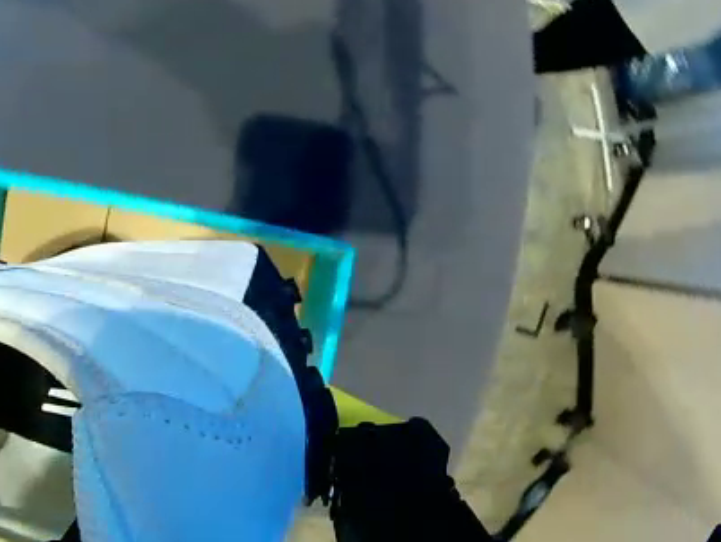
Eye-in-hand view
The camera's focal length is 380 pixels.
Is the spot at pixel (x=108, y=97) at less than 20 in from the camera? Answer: yes
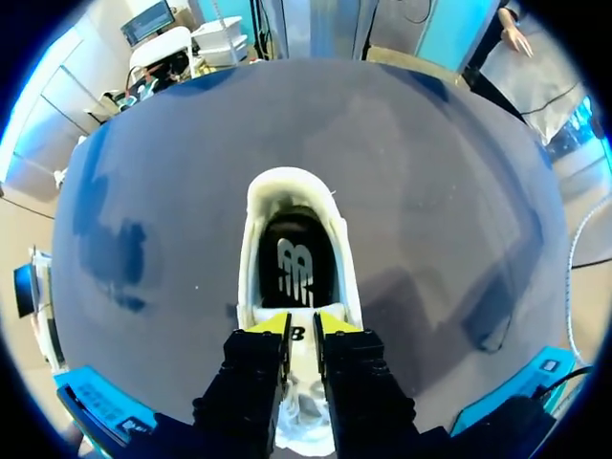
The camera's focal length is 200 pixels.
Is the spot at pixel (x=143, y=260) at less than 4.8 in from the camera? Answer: no
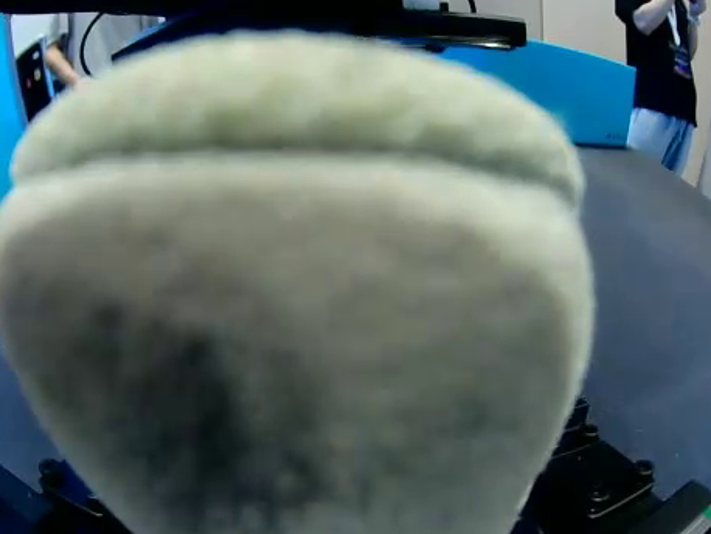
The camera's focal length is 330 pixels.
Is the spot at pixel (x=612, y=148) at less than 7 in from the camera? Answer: no
